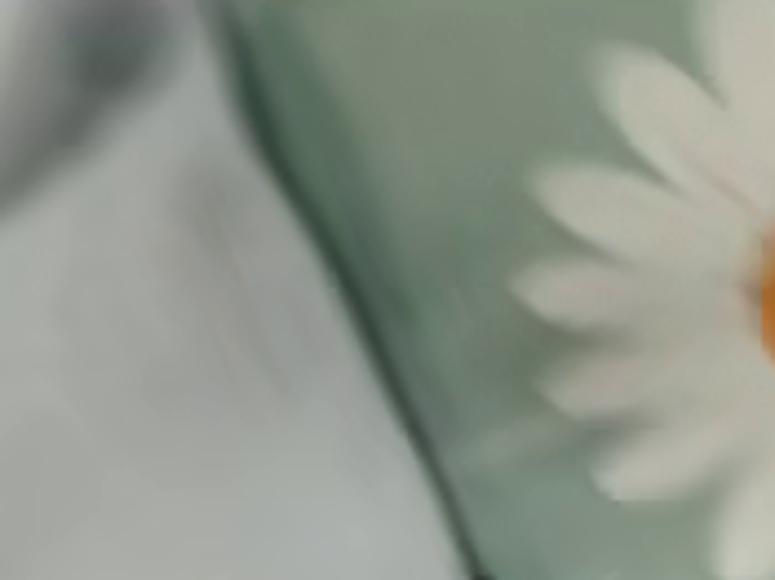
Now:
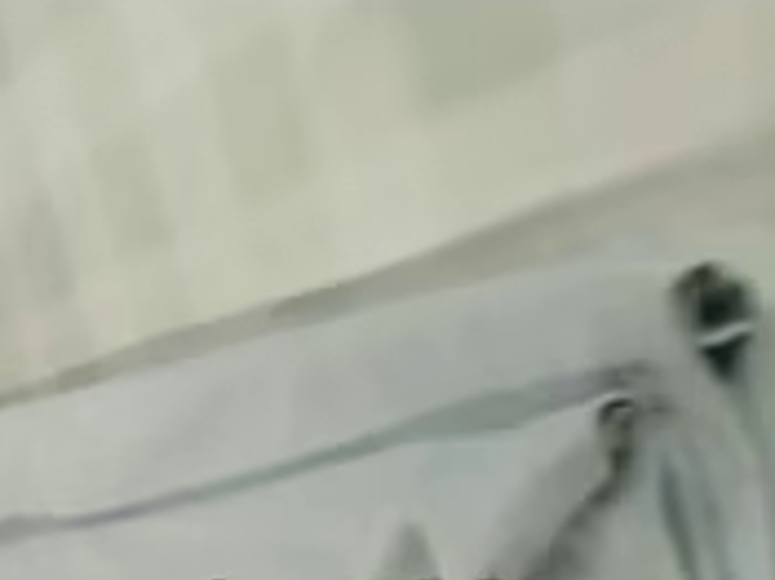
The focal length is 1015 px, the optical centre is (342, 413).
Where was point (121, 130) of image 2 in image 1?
out of view
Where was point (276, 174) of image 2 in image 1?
out of view
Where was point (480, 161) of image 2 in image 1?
out of view
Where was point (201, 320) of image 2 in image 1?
out of view
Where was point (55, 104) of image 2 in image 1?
out of view
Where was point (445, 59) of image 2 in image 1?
out of view
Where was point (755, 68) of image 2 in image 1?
out of view
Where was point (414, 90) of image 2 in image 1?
out of view
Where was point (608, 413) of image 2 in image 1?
out of view
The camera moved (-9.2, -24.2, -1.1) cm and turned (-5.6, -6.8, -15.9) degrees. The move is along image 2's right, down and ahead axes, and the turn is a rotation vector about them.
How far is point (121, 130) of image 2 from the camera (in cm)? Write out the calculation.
Same point in image 1: out of view, so can't triangulate
Estimated depth ≈ 34.0 cm
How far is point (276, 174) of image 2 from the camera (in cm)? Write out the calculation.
Same point in image 1: out of view, so can't triangulate
Estimated depth ≈ 28.5 cm
